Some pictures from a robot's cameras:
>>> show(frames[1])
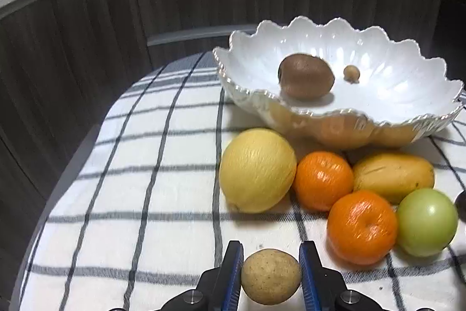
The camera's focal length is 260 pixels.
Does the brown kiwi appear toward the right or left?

right

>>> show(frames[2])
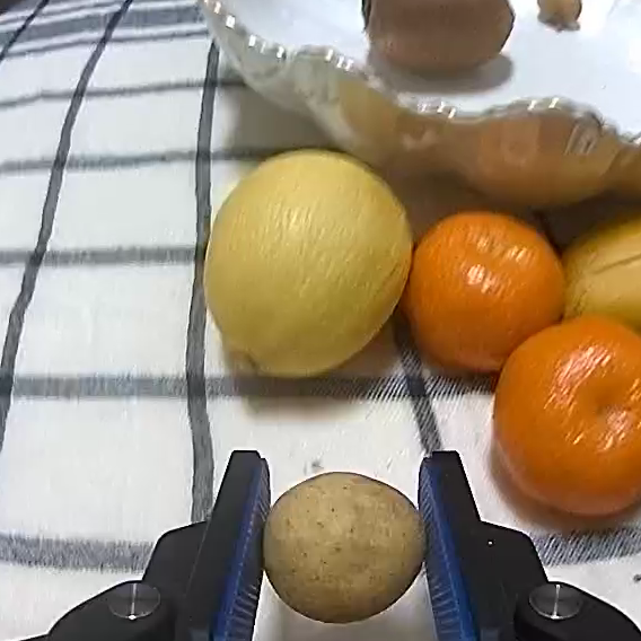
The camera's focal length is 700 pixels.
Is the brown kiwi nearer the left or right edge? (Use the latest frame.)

right

